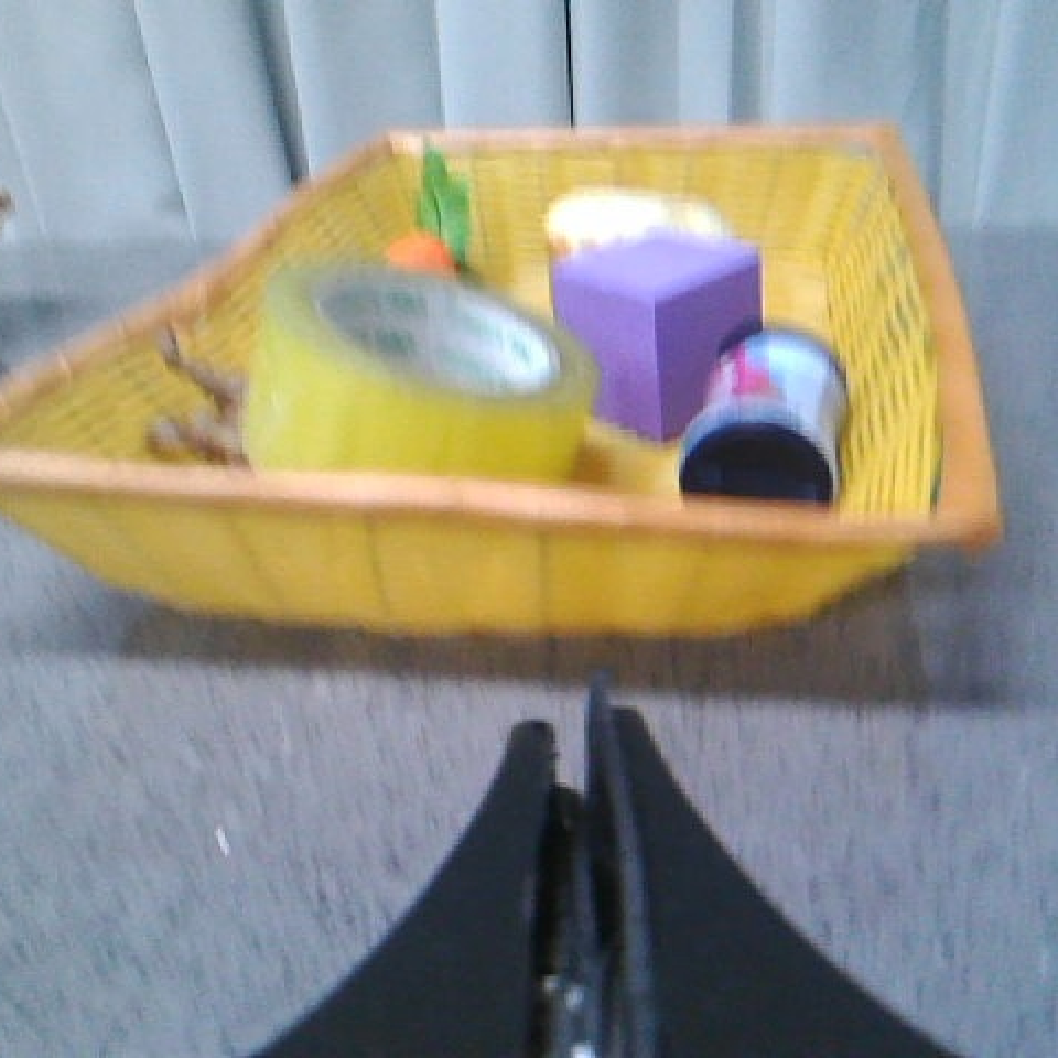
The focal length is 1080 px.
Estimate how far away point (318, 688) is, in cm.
30.5
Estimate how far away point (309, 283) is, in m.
0.351
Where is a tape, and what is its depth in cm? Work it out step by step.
Location: (386, 369)
Opposite edges: (252, 365), (595, 378)
Apparent size = sqrt((595 - 252)^2 + (378 - 365)^2) = 343 px
Real size: about 10.9 cm
Distance from the camera = focal length * real size / apparent size = 1080 * 10.9 / 343 = 34.3 cm
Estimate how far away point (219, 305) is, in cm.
46.1
